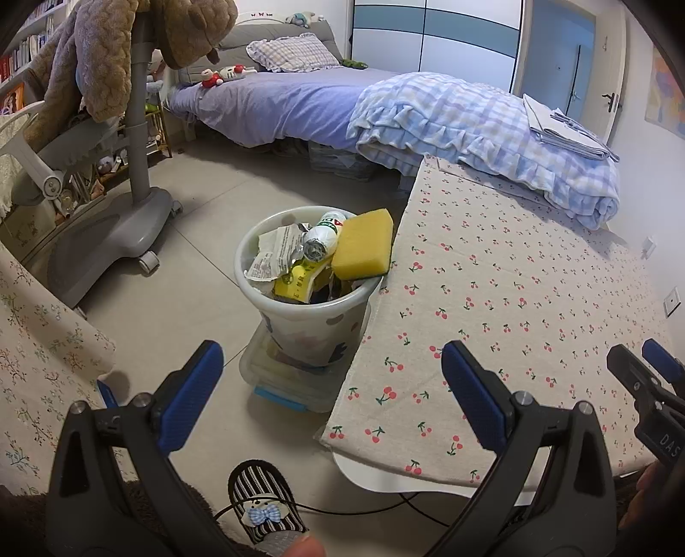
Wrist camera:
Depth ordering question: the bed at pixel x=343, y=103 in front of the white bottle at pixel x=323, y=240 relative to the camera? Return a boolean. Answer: false
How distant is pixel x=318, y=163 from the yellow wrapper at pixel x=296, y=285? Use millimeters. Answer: ~882 millimeters
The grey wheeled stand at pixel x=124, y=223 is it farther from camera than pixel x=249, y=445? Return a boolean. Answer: true
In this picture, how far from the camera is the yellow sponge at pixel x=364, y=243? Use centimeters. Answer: ~28.3 centimeters
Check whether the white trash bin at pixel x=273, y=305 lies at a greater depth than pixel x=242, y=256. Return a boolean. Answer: false
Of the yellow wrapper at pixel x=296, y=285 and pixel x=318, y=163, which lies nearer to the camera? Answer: the yellow wrapper at pixel x=296, y=285
